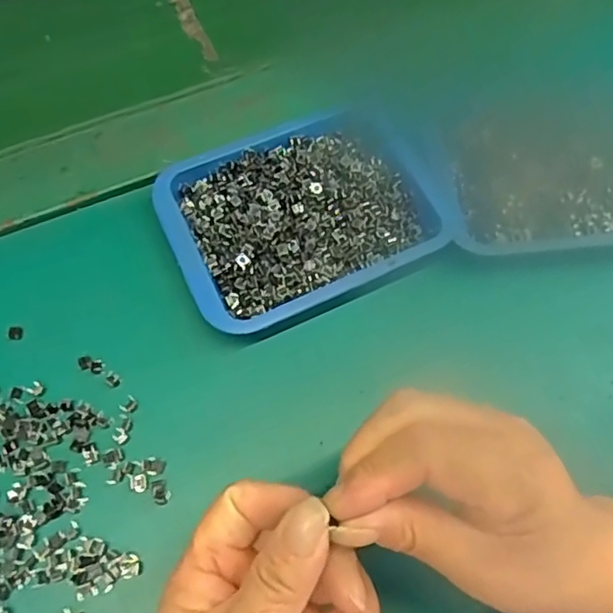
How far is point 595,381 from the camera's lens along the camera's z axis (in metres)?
0.33

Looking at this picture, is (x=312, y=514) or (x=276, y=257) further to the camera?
(x=276, y=257)

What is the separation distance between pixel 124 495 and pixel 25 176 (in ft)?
0.67

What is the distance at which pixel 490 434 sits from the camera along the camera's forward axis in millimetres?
199

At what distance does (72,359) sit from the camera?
0.32m

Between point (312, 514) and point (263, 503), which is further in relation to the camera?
point (263, 503)

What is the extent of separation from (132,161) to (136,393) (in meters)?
0.15

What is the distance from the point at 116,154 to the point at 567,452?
12.75 inches

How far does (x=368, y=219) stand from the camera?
348 mm

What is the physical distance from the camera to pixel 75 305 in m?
0.34

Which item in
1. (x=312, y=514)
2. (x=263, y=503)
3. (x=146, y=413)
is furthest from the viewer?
(x=146, y=413)

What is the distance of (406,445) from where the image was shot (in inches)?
7.82

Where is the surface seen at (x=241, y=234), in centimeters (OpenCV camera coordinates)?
(-3.7, -4.1, 33.6)

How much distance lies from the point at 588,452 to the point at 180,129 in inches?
12.36

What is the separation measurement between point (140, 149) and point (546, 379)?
0.28 meters

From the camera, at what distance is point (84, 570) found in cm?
28.2

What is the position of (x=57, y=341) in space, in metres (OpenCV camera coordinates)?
(-0.139, 0.019, 0.327)

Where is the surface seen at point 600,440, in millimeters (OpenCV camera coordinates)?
(163, 74, 325)

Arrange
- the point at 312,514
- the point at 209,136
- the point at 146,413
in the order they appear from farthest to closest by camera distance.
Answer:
1. the point at 209,136
2. the point at 146,413
3. the point at 312,514

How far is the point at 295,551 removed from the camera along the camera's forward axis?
20.0 cm

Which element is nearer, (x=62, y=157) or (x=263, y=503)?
(x=263, y=503)

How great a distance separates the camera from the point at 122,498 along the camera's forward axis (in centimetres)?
29.6

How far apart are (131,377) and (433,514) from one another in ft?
0.61
